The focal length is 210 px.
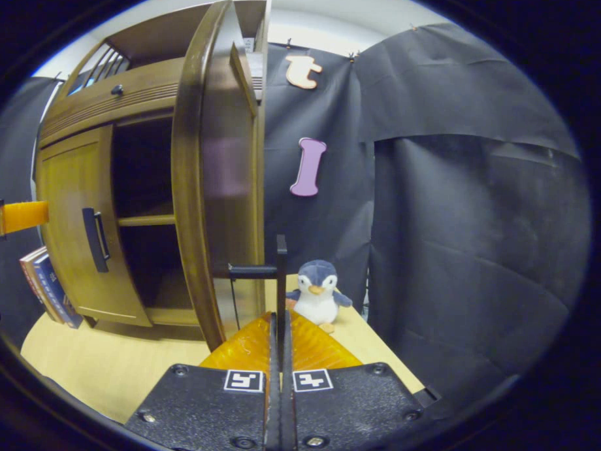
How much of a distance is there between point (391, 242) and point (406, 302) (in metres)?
0.319

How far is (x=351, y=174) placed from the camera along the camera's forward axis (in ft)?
3.551

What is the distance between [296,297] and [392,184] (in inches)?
26.90

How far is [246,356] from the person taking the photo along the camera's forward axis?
79 mm

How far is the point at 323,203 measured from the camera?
1.109 meters

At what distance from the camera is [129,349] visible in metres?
0.324

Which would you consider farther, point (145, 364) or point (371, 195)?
point (371, 195)

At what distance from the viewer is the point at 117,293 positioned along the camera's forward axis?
0.302 meters

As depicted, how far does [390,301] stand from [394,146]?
0.798 metres

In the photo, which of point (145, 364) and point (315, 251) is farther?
point (315, 251)

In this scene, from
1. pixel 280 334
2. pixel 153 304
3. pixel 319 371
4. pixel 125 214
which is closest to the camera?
pixel 319 371

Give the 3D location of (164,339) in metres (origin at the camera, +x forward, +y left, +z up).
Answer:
(0.413, 0.372, -0.366)

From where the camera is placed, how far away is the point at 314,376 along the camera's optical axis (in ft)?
0.204

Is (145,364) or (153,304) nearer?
(145,364)

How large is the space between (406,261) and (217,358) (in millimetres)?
855

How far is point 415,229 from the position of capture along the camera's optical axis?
71.9 cm

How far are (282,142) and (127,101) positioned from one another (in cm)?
80.2

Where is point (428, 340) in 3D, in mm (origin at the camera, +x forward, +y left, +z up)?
(567, -504, -481)

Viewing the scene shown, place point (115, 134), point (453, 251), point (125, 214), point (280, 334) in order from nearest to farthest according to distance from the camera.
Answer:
point (280, 334) → point (115, 134) → point (125, 214) → point (453, 251)

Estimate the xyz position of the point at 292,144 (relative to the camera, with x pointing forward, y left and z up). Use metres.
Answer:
(0.975, 0.032, 0.462)

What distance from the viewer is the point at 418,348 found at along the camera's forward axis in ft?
1.972

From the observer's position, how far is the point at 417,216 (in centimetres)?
70.6

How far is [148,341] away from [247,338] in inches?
22.36
